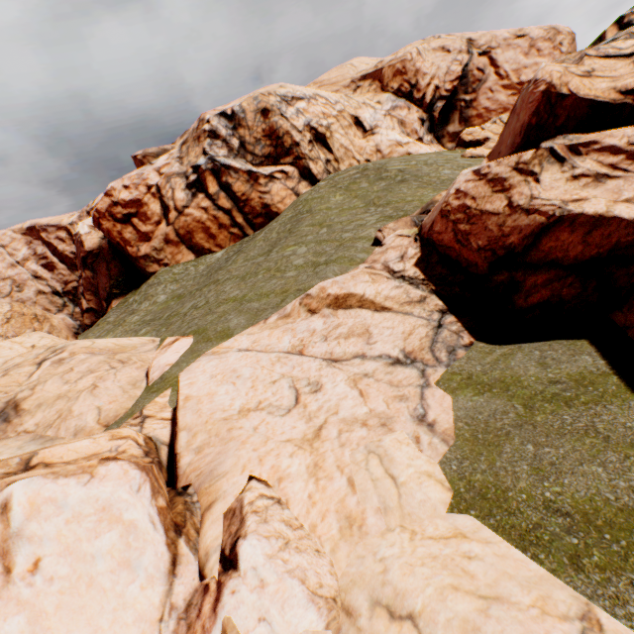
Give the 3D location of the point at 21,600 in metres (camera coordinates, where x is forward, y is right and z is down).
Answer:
(4.15, -3.87, 3.71)

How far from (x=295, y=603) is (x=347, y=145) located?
4220 centimetres

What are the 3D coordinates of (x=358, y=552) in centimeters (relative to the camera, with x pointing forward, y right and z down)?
(507, 66, 377)

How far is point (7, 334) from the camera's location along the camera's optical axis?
27.3m

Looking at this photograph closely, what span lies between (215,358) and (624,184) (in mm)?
11982

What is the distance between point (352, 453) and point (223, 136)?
3774 cm

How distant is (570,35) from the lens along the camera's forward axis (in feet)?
147

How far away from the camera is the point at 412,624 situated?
3.95 meters

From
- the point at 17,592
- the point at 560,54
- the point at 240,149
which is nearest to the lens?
the point at 17,592

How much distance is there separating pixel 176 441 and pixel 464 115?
2233 inches

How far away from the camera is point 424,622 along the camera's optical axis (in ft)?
12.8

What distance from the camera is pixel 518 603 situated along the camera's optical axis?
3.88 m

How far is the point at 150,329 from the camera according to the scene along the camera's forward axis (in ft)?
74.3

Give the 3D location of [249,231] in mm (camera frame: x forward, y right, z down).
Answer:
(34719, -7432, -9385)

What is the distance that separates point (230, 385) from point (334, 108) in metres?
40.1

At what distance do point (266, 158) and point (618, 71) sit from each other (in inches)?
1218

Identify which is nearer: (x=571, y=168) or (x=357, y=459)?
(x=357, y=459)

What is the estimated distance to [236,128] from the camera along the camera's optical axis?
115ft

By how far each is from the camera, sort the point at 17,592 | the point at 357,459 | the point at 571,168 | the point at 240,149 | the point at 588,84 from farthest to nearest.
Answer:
the point at 240,149 > the point at 588,84 > the point at 571,168 > the point at 357,459 > the point at 17,592

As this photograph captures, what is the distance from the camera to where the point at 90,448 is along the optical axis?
692cm

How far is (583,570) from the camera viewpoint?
4.13m

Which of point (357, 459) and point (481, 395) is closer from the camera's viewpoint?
point (357, 459)

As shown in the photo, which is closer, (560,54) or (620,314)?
(620,314)
